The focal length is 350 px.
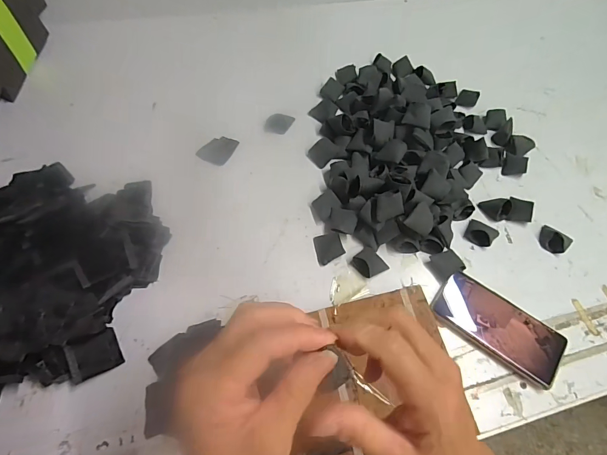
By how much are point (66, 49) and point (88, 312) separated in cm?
58.6

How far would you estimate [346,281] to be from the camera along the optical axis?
0.466 metres

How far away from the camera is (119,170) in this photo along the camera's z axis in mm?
565

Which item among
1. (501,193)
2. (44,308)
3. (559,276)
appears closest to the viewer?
(44,308)

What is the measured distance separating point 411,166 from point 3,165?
612mm

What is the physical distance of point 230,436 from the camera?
0.547 feet

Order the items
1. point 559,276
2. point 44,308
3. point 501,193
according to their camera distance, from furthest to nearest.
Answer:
1. point 501,193
2. point 559,276
3. point 44,308

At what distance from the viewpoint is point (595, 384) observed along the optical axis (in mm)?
396

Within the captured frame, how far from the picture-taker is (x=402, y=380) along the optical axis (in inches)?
7.06

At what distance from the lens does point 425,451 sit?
0.178 m

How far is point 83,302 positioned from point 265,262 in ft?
0.685

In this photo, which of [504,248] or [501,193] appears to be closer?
[504,248]

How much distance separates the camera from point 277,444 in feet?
0.567

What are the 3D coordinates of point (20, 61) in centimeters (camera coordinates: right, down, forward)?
(-47.9, -28.5, 64.7)

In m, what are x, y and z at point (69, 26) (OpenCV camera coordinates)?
(-0.453, -0.394, 0.732)

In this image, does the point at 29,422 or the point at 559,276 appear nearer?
the point at 29,422

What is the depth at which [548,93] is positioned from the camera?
647mm

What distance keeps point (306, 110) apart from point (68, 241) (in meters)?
0.407

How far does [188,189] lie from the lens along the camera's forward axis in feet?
1.766

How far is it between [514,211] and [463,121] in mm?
193

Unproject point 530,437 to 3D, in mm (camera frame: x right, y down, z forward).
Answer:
(696, 643, 1004)

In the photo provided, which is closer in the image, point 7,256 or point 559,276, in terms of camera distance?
point 7,256

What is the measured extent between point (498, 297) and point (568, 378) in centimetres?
12.1
